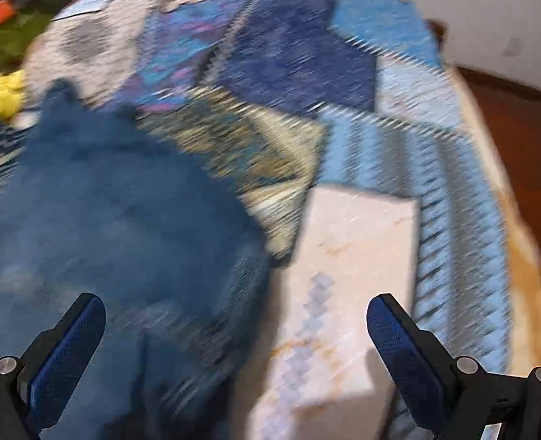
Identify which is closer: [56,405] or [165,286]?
[56,405]

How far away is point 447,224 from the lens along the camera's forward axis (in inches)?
9.44

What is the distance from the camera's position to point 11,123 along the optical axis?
40.3 centimetres

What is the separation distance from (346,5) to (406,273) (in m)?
0.450

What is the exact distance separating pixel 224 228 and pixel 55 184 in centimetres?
13.3

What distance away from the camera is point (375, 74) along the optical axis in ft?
1.322

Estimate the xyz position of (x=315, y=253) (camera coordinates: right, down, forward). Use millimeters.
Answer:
(33, 25, 234)

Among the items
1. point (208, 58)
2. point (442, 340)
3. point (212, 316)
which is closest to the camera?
point (212, 316)

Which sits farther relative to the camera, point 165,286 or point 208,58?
point 208,58

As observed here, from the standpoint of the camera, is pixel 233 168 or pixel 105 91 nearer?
pixel 233 168

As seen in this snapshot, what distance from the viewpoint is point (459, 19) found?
98.1 centimetres

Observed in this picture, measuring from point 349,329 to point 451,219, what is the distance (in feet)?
0.435

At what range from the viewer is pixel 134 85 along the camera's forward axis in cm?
41.3

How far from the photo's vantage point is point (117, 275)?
15.5 cm

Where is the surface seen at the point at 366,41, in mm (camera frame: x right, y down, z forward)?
(158, -276, 428)

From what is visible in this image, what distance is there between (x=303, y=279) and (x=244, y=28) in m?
0.340

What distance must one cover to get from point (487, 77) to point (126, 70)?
1521mm

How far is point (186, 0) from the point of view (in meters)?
0.457

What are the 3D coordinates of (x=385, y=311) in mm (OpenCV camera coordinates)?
(39, 31, 100)

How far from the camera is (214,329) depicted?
146 mm

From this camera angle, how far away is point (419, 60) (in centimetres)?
42.9

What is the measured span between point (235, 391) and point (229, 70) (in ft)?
1.151

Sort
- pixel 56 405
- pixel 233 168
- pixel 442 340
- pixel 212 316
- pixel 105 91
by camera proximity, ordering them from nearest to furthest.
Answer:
pixel 56 405 → pixel 212 316 → pixel 442 340 → pixel 233 168 → pixel 105 91
